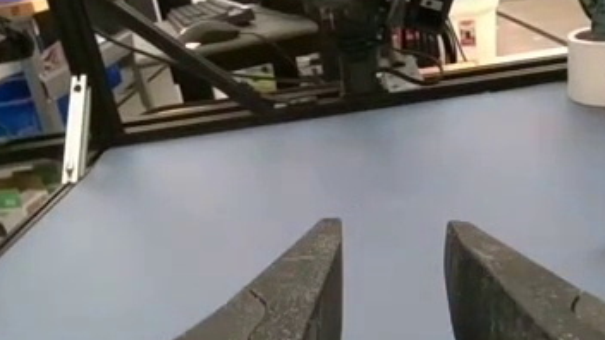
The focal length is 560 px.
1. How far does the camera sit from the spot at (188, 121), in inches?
32.0 inches.
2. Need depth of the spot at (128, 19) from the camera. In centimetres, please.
76.2 centimetres.
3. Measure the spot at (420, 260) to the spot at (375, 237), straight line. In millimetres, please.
51 millimetres.
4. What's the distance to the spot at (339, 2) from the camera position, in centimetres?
52.8 centimetres.
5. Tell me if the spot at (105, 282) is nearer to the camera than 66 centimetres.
Yes.
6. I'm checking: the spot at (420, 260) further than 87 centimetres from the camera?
No.
